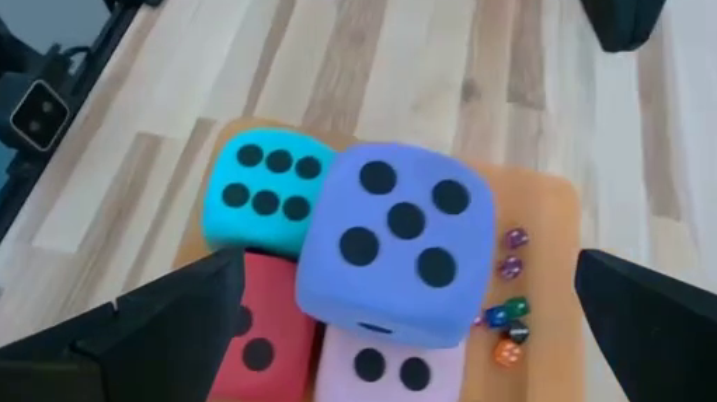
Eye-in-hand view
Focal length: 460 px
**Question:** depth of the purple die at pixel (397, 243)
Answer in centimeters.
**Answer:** It's 19.0 cm away.

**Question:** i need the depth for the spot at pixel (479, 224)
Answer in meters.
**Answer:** The camera is 0.196 m from the spot at pixel (479, 224).

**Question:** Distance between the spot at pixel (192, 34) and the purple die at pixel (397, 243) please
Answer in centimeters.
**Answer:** It comes to 34.6 cm.

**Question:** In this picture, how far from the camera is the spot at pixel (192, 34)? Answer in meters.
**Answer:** Close to 0.432 m.

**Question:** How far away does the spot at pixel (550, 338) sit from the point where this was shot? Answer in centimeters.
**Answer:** 33.9 cm or so.

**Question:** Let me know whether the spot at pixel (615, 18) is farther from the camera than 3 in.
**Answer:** Yes

